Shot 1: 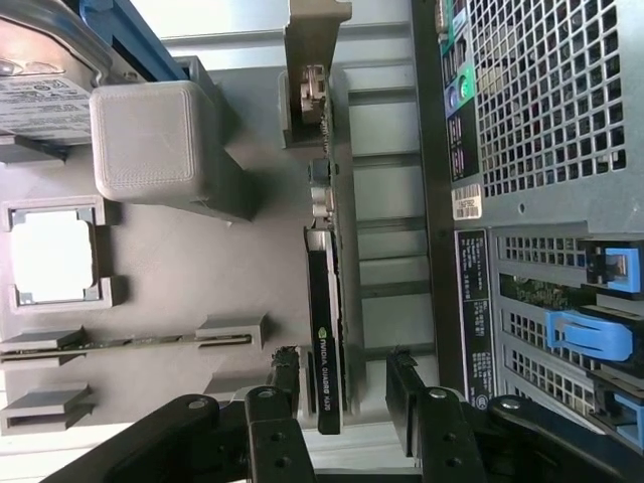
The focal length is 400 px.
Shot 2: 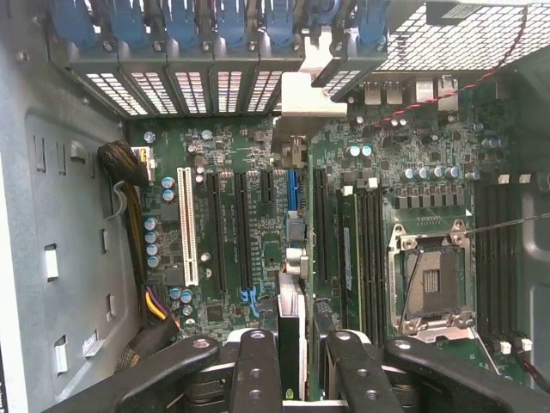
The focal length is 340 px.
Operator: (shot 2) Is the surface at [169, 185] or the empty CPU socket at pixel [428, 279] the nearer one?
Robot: the surface at [169, 185]
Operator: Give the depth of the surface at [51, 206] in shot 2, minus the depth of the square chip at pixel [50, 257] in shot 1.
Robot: -83 mm
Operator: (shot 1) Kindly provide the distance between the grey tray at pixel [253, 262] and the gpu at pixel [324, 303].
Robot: 86 mm
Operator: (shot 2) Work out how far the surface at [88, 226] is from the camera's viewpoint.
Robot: 172 mm
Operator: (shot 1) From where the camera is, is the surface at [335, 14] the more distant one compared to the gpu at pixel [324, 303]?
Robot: no
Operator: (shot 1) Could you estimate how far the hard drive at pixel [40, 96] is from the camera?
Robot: 151 mm
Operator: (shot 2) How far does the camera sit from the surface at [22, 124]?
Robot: 119 mm
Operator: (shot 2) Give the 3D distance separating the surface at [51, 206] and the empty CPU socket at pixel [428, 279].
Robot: 274 mm
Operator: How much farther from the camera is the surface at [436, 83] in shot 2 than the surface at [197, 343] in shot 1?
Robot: 38 mm
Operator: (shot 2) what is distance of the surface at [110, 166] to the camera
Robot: 184 mm
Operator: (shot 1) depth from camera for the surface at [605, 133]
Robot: 109 mm
